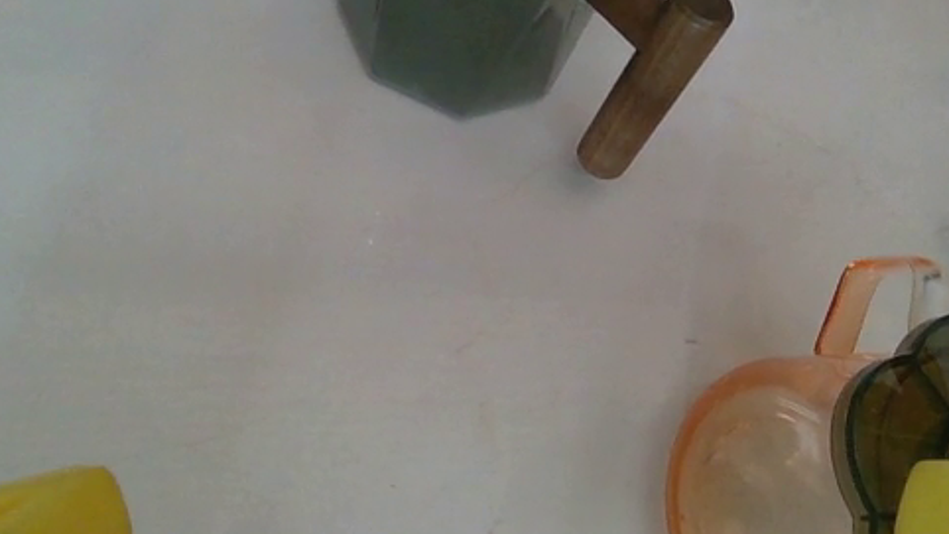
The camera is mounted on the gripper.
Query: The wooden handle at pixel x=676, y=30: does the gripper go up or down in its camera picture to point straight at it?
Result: up
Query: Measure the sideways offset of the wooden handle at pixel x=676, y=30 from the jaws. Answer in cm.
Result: 4.7 right
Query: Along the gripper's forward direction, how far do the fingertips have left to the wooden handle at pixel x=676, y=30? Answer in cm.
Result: 15.1
